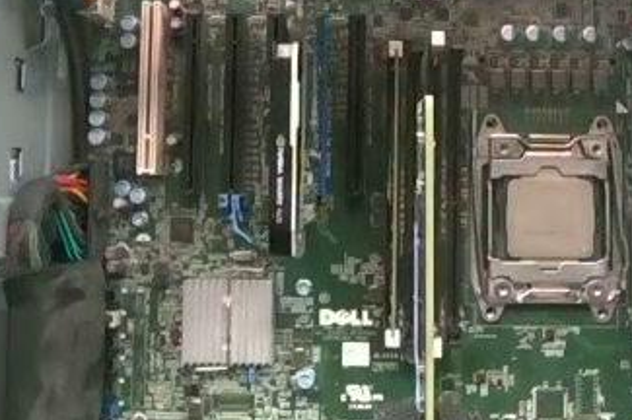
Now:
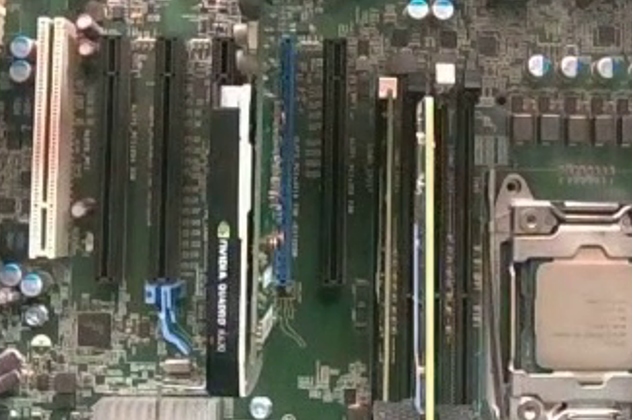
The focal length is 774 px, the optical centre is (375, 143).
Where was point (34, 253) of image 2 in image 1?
[140, 171]
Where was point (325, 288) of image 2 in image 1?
[351, 197]
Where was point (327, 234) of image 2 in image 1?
[352, 158]
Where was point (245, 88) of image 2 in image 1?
[294, 45]
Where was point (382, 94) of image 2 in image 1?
[391, 53]
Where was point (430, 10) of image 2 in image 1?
out of view
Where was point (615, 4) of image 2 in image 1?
out of view
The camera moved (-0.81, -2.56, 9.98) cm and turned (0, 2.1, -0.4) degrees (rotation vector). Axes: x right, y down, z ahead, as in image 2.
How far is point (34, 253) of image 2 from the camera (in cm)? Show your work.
Match in image 1: (140, 171)
Lens distortion: small
Corrected for the turn = (140, 171) rotated by (0, -2.1, 0.4) degrees = (108, 170)
Shift in y = 170 - 253 = -83 px
Pixels from centre = 170 - 143 = 27 px
Depth = (focal length · move down - pixels from centre · move ahead) / shift = (774 · (-2.56) - 27 · 9.98) / (-83) = (-1981.44 - 269.46) / (-83) = -2250.9 / (-83) = 27.1 cm
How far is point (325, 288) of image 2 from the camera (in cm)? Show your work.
Match in image 1: (351, 197)
Lens distortion: small
Corrected for the turn = (351, 197) rotated by (0, -2.1, 0.4) degrees = (322, 197)
Shift in y = 197 - 288 = -91 px
Pixels from centre = 197 - 143 = 54 px
Depth = (focal length · move down - pixels from centre · move ahead) / shift = (774 · (-2.56) - 54 · 9.98) / (-91) = (-1981.44 - 538.92) / (-91) = -2520.36 / (-91) = 27.7 cm
